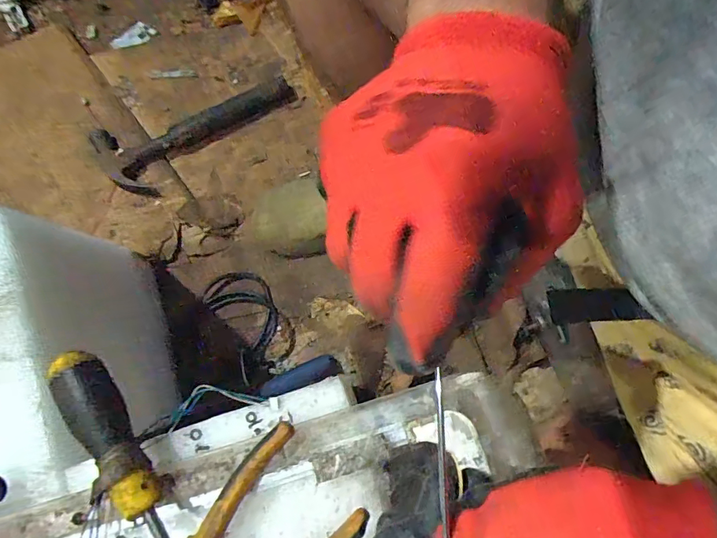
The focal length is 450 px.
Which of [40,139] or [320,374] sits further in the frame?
[40,139]

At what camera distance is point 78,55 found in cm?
73.1

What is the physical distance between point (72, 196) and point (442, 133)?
697 millimetres

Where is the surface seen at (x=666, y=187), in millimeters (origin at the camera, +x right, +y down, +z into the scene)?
(155, -41, 226)

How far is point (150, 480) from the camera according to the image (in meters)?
0.29

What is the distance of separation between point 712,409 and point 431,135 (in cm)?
30.9

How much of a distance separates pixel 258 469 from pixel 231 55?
0.67 meters

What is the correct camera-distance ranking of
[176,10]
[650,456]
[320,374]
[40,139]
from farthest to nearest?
[176,10]
[40,139]
[320,374]
[650,456]

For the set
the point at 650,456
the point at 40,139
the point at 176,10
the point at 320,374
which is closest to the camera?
the point at 650,456

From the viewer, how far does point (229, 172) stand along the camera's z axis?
68.5cm

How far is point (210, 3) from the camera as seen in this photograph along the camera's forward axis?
772 mm

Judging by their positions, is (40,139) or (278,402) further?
(40,139)

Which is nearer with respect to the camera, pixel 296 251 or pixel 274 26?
pixel 296 251

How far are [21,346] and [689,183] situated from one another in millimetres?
442

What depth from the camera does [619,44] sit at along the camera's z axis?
0.22 meters

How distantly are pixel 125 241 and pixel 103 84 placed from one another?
0.907 ft

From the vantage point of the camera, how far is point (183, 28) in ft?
2.51

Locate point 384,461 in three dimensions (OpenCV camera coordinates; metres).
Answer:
(0.018, 0.132, 0.311)

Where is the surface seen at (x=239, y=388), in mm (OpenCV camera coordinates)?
(-158, 158, 599)

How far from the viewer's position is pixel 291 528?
302 millimetres

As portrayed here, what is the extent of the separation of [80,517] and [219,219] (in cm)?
43.0

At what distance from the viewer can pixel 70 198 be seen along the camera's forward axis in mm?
666

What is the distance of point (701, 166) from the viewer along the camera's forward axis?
0.686ft
